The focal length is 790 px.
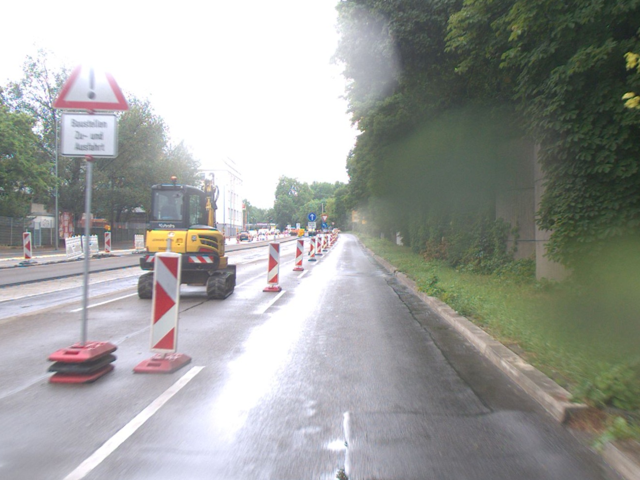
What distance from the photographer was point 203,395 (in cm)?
748

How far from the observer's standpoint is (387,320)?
564 inches

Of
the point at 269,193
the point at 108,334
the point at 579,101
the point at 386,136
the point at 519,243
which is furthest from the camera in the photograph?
the point at 386,136

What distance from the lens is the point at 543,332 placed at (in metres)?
9.78

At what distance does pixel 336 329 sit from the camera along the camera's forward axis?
12.7 m

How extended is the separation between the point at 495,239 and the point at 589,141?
10.6 meters

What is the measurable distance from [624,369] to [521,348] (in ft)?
9.78

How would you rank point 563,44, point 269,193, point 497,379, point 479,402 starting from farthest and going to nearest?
point 269,193 → point 563,44 → point 497,379 → point 479,402

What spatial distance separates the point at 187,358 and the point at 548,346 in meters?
4.17

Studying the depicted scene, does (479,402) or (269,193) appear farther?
(269,193)

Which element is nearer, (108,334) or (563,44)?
(108,334)

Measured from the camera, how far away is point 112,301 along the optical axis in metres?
17.3

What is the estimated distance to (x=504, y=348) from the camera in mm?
9708

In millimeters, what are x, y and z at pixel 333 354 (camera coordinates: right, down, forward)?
(177, 1411, 10230)

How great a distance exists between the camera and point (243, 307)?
53.3 feet

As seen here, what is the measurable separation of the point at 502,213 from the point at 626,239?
874 cm

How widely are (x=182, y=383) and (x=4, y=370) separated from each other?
2181 millimetres

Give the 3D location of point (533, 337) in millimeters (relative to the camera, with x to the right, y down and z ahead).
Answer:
(2623, 1140, 9647)

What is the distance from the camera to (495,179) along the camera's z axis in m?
26.1

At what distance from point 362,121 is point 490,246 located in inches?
1251

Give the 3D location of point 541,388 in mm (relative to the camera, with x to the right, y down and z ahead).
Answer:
(2110, 1352, 7481)

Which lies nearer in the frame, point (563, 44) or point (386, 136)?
point (563, 44)

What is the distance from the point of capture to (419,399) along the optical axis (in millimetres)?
7365
